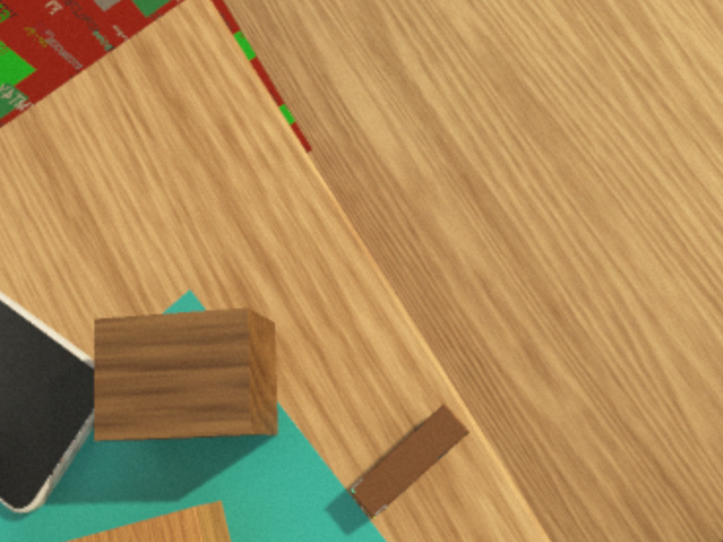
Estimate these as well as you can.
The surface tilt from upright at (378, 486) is 90 deg.
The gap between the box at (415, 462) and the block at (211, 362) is 4 centimetres.
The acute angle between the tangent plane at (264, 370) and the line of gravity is 0 deg.
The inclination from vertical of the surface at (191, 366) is 90 deg.
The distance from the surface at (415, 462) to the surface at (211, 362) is 9 centimetres.
